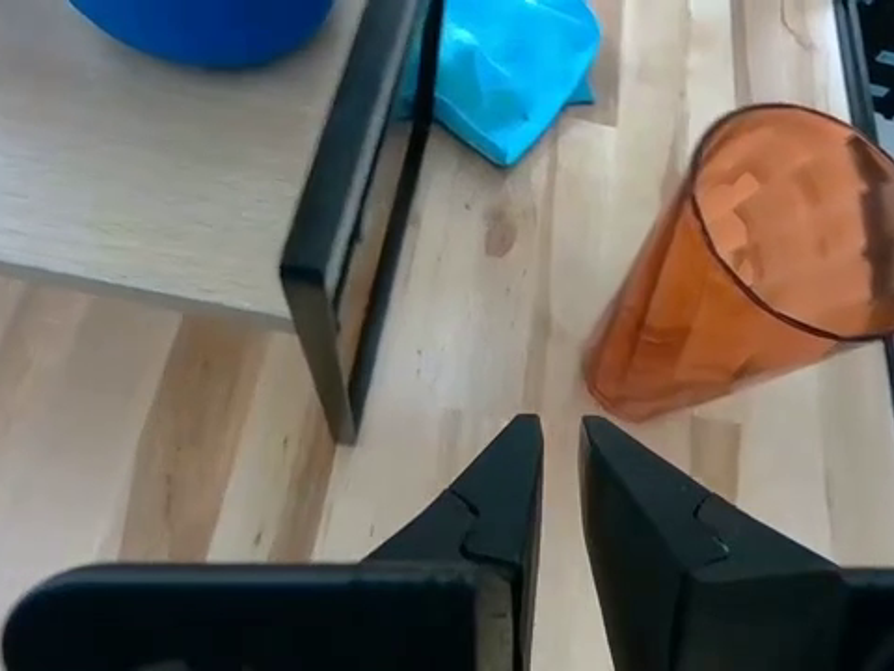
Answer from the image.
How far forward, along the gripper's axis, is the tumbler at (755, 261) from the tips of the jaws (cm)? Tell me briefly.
Looks like 16.3 centimetres.
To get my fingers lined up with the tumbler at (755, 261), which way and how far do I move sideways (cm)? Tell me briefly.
About 9.5 centimetres right.
